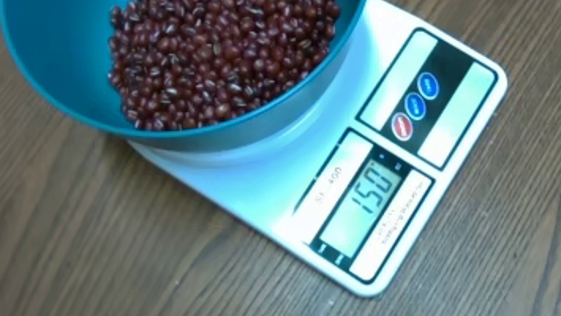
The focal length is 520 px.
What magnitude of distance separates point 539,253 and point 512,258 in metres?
0.015

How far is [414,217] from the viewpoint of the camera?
0.265 meters

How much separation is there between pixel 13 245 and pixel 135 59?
5.45 inches

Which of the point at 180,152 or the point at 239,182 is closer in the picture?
the point at 180,152

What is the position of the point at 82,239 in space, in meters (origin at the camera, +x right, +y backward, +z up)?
(-0.116, -0.311, -0.049)

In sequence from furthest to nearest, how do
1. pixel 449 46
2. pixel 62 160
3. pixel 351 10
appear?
pixel 62 160, pixel 449 46, pixel 351 10

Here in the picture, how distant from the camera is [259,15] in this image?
0.899ft

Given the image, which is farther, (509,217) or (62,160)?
(62,160)

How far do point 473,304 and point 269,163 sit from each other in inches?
5.23

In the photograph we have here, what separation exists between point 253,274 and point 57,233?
12.3 cm

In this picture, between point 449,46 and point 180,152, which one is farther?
point 449,46

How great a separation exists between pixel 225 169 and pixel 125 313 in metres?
0.099

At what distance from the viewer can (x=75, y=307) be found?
0.973 ft

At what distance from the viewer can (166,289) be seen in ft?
0.952

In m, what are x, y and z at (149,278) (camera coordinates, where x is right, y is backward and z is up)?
(-0.074, -0.294, -0.069)

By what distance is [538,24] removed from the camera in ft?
1.012

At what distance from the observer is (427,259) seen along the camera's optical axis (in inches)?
10.64

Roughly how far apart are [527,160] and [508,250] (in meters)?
0.054

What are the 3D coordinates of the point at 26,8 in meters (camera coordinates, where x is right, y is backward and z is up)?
(-0.117, -0.255, 0.068)

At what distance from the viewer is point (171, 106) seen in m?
0.264

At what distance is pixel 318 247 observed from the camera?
0.267m

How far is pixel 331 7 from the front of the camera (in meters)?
0.276

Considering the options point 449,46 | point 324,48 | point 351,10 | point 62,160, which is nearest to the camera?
point 351,10
